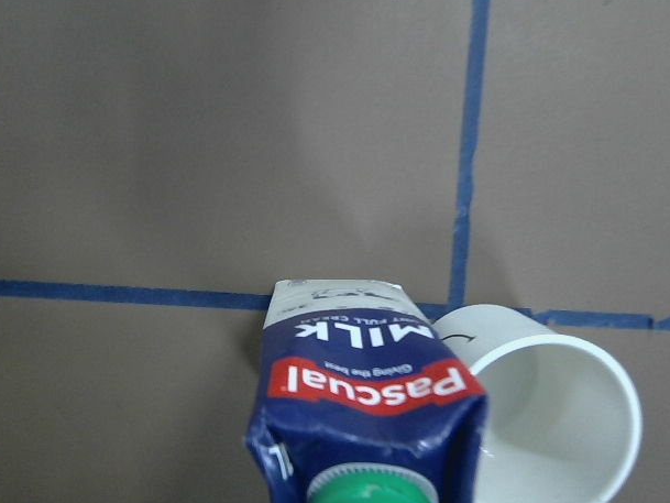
(1) What depth does the camera see point x=640, y=214 at?
A. 58.0 inches B. 14.0 inches C. 28.5 inches
Solution: B
(2) Say the depth of point x=639, y=263.
A. 26.2 inches B. 14.1 inches
Solution: B
(3) What depth does the camera see point x=32, y=411 at?
A. 7.2 inches B. 12.7 inches
Solution: B
(4) distance point x=424, y=94 and point x=32, y=411
A. 54.0 inches B. 6.1 inches C. 12.7 inches D. 26.2 inches
Solution: C
(5) What's the camera depth reading for point x=634, y=237?
A. 14.0 inches B. 7.2 inches
Solution: A
(6) I'd like to know which is nearer the camera: point x=32, y=263 or point x=667, y=404.
A. point x=32, y=263 B. point x=667, y=404
Solution: A
(7) Give the depth of point x=424, y=94 relative to the camera.
A. 13.2 inches B. 50.1 inches C. 20.5 inches D. 32.1 inches
Solution: A
